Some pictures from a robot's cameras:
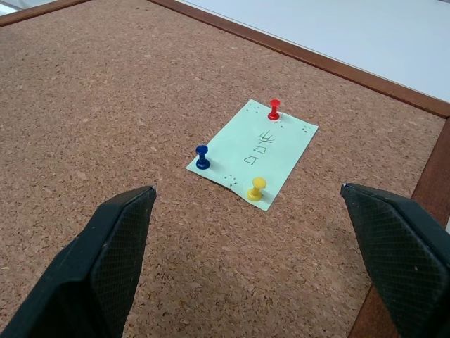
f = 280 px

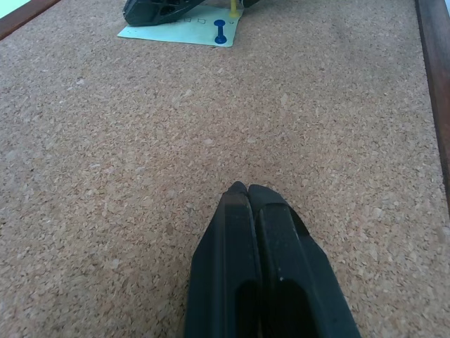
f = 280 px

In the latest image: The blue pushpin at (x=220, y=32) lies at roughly 17.1 centimetres from the camera.
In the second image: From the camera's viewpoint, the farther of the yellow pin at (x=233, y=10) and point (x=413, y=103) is the yellow pin at (x=233, y=10).
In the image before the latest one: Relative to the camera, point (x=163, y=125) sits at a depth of 17.5 centimetres.
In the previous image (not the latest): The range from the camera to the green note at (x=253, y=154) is 16.1 centimetres.
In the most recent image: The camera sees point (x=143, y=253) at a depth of 9.4 centimetres.
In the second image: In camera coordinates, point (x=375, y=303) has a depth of 8.4 centimetres.
